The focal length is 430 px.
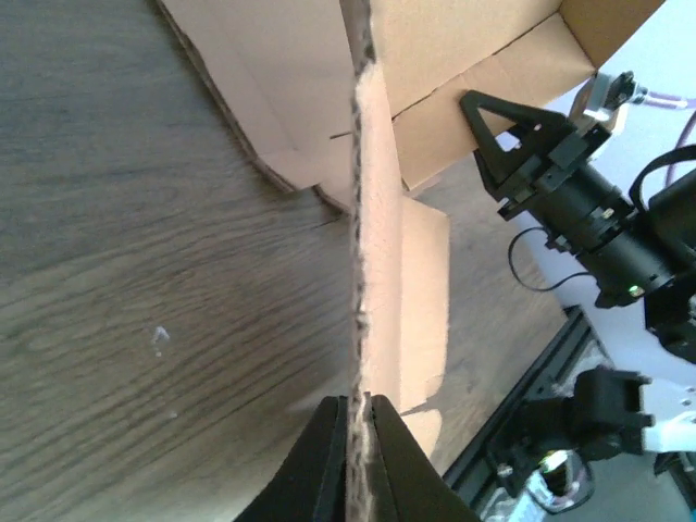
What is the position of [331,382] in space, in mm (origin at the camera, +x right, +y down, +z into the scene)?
(-21, 113, 412)

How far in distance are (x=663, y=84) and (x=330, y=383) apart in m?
0.638

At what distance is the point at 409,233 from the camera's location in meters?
0.354

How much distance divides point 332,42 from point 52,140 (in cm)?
40.3

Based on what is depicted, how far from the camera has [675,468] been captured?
28.56 inches

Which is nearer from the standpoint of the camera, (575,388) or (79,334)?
(79,334)

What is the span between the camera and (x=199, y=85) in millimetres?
445

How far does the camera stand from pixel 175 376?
0.331m

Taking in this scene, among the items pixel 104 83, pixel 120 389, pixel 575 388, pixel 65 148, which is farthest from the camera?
pixel 575 388

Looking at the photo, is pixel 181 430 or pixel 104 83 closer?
pixel 181 430

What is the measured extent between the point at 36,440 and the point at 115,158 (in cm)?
22.6

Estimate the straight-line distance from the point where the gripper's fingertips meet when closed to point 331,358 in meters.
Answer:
0.332

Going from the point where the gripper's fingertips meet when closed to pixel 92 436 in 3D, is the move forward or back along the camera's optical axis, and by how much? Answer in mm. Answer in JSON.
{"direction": "forward", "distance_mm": 191}

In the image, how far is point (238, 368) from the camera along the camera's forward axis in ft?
1.191

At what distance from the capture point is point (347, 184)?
1.695 feet

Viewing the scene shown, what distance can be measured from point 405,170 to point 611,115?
0.533 ft

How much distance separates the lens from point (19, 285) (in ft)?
0.956

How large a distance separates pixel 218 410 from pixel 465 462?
0.292 m

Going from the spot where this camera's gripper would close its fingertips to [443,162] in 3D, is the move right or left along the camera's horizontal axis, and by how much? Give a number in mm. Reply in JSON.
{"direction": "right", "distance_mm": 74}

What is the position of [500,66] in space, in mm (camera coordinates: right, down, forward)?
(120, -160, 342)

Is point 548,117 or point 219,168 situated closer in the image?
point 548,117

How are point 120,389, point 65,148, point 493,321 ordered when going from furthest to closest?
1. point 493,321
2. point 65,148
3. point 120,389

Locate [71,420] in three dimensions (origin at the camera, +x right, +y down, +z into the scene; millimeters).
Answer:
(-188, 104, 282)

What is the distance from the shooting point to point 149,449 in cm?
30.3

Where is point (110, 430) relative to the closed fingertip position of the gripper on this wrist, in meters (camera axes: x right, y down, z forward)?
(-0.169, 0.080, 0.198)

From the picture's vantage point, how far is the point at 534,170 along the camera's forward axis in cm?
30.4

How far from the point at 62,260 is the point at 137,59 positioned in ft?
0.726
